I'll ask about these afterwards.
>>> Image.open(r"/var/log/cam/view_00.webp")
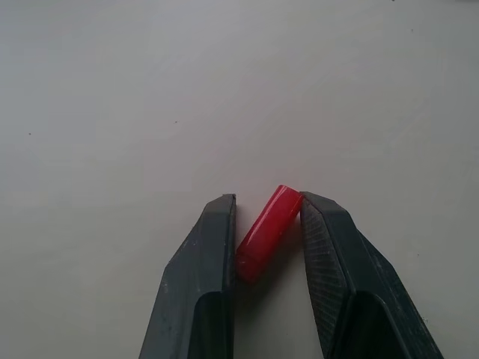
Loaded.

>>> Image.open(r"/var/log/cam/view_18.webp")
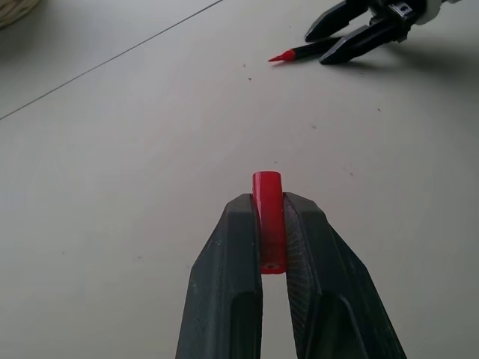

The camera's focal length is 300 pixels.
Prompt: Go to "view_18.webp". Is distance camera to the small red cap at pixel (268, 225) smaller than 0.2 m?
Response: Yep

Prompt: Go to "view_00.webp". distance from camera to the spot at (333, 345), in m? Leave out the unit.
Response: 0.067

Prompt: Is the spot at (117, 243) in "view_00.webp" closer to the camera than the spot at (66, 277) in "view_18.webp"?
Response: Yep

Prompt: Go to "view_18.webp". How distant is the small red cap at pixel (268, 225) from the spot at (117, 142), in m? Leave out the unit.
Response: 0.183

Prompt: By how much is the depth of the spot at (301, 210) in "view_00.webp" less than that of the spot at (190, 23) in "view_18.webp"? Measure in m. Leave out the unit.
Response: 0.231

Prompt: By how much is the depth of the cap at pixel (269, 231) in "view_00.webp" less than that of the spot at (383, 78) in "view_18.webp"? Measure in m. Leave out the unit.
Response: 0.199

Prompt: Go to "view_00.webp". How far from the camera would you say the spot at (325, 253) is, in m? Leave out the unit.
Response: 0.072

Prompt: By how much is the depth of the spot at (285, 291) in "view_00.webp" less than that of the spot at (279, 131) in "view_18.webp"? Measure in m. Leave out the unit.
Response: 0.155

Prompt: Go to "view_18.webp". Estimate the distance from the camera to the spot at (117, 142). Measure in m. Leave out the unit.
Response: 0.231

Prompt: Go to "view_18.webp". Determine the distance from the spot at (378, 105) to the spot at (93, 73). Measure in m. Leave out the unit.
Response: 0.266

